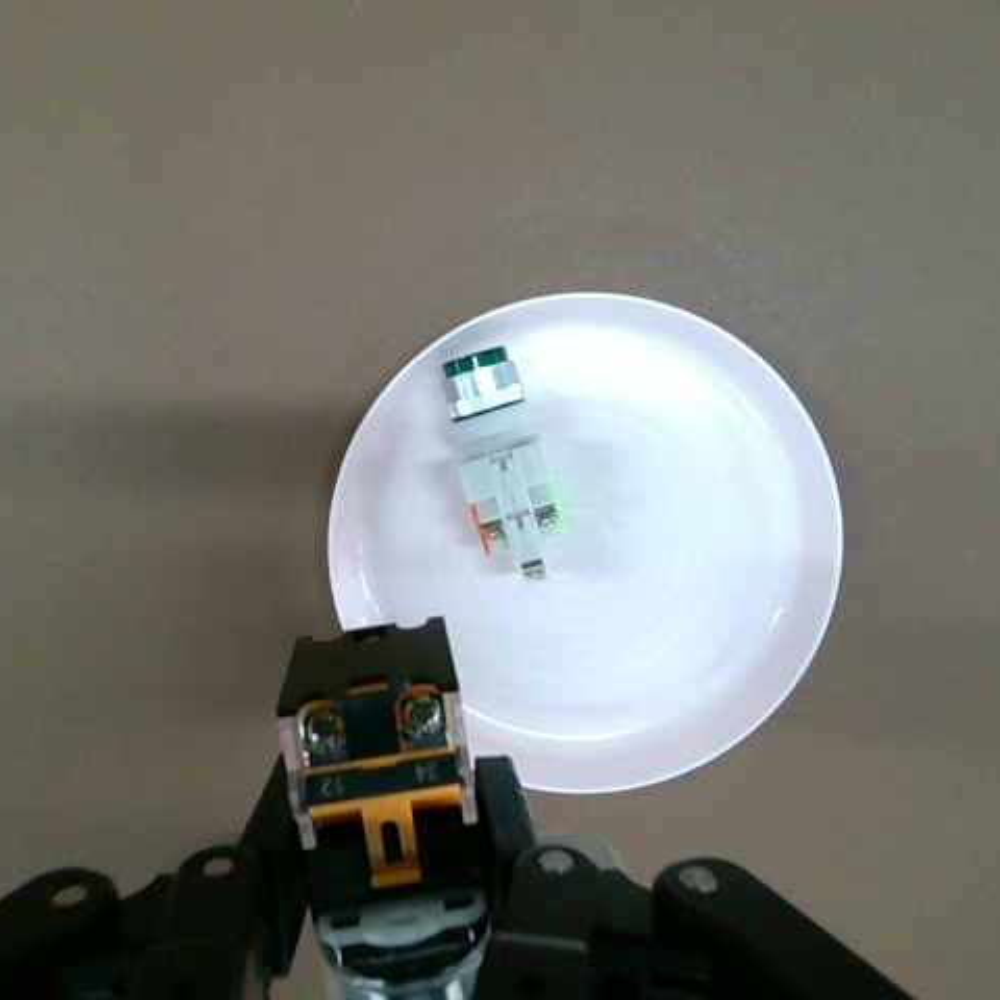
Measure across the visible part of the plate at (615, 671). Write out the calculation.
Physical size: about 18.5 cm
Edges: (415, 357), (774, 710)
Size in pixels = sqrt((774 - 415)^2 + (710 - 357)^2) = 503 px
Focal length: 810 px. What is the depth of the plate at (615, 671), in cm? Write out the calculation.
Depth = focal length * physical size / size in pixels = 810 * 18.5 / 503 = 29.8 cm
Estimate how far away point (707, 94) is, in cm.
28.2
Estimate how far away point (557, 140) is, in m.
0.287
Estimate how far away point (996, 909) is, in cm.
32.1
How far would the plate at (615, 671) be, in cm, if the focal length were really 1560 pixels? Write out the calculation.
Depth = focal length * physical size / size in pixels = 1560 * 18.5 / 503 = 57.4 cm
